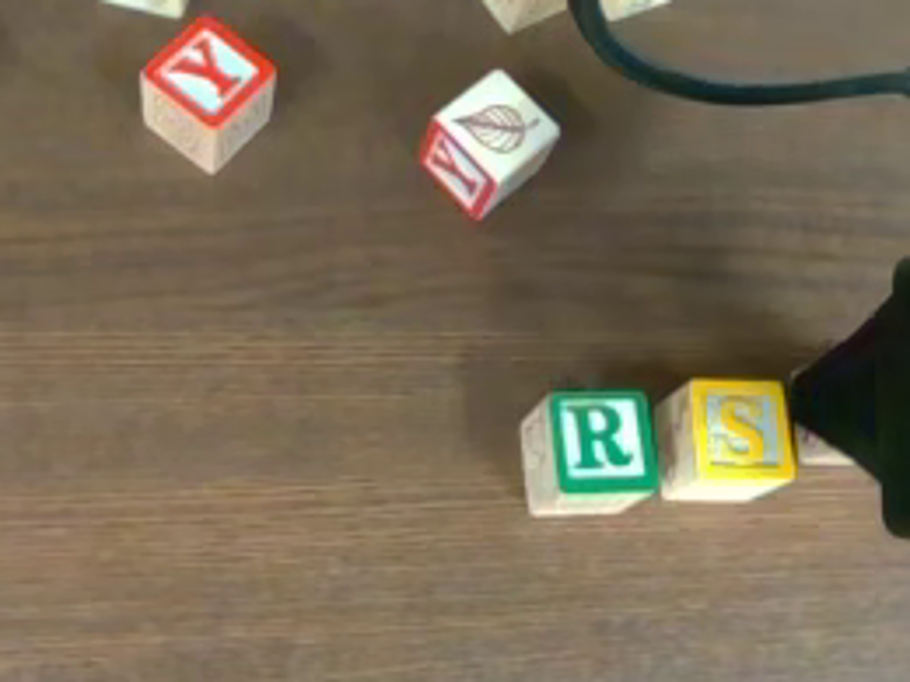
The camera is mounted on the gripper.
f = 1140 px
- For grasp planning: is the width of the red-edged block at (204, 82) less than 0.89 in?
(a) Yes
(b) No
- b
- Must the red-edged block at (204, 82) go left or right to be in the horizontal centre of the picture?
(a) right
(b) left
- a
